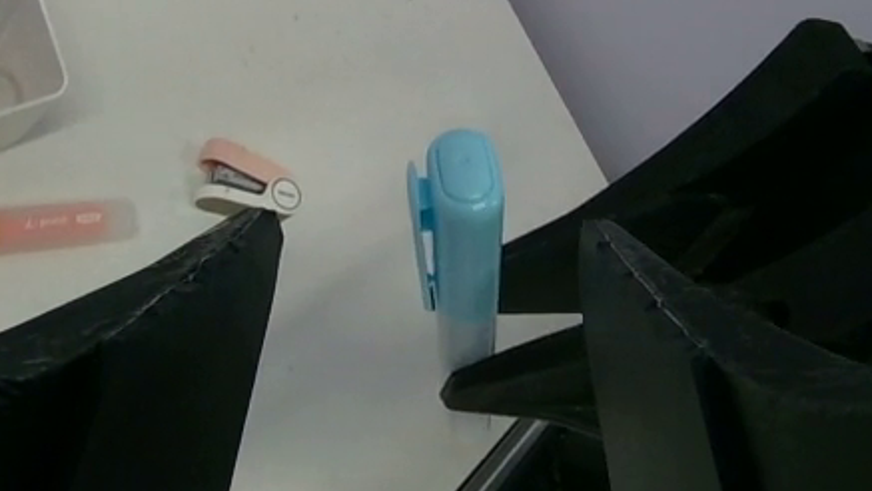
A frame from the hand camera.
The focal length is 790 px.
In a straight line, how far is the blue pen from the fingertips (centimeters)? Approximately 0.9 centimeters
